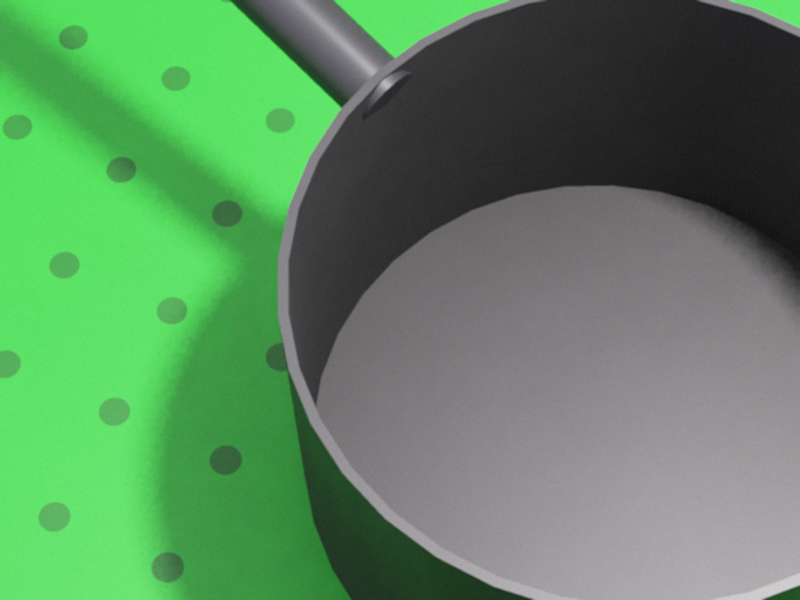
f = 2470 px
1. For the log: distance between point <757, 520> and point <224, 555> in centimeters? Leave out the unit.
16.9
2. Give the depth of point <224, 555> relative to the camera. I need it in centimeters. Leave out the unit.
78.1
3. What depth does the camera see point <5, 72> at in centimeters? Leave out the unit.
86.3
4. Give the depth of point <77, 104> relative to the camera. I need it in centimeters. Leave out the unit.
85.7
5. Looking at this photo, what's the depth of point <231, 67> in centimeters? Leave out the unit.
86.4
